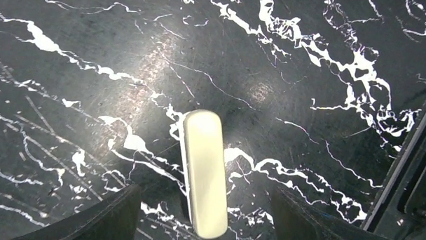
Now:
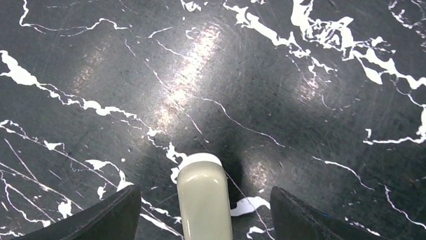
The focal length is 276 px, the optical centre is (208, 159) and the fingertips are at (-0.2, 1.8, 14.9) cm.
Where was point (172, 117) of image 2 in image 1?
[171, 83]
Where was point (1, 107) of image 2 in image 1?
[24, 69]
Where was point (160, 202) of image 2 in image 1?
[160, 152]
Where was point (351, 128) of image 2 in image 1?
[301, 97]
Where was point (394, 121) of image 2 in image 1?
[330, 93]
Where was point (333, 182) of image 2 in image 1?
[291, 137]
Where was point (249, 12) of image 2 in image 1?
[229, 8]
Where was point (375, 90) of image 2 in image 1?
[316, 70]
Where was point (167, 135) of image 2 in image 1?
[167, 98]
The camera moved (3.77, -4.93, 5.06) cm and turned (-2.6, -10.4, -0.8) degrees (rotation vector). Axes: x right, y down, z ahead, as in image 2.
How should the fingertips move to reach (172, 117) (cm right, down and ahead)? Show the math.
In image 1: (171, 83)
Lens distortion: small
Corrected for the turn = (171, 83) rotated by (2.6, 10.4, 0.8) degrees = (222, 70)
Disparity in x = 222 - 172 = 50 px
Pixels from centre = 222 - 208 = 14 px
Depth = (focal length * move right - pixels from centre * move ahead) / disparity = (276 * 3.77 - 14 * 5.06) / 50 = (1040.52 - 70.84) / 50 = 969.68 / 50 = 19.4 cm
Right of the camera = (x - centre x) * depth / focal length = (172 - 208) * 19.4 / 276 = -2.5 cm
Down from the camera = (y - centre y) * depth / focal length = (117 - 159) * 19.4 / 276 = -3.0 cm
Offset = (right, down, depth) - fingertips = (-2.5, -3.0, 19.4) - (-0.2, 1.8, 14.9) = (-2.3, -4.8, 4.5) cm
Between the fingers? no
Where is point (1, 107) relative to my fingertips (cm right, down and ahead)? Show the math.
In image 1: (24, 69)
Lens distortion: small
Corrected for the turn = (24, 69) rotated by (2.6, 10.4, 0.8) degrees = (88, 62)
Disparity in x = 88 - 1 = 87 px
Pixels from centre = 88 - 208 = -120 px
Depth = (focal length * move right - pixels from centre * move ahead) / disparity = (276 * 3.77 - (-120) * 5.06) / 87 = (1040.52 - (-607.2)) / 87 = 1647.72 / 87 = 18.9 cm
Right of the camera ≈ -14.4 cm
Down from the camera ≈ -3.6 cm
Offset = (right, down, depth) - fingertips = (-14.4, -3.6, 18.9) - (-0.2, 1.8, 14.9) = (-14.2, -5.4, 4.0) cm
Between the fingers? no
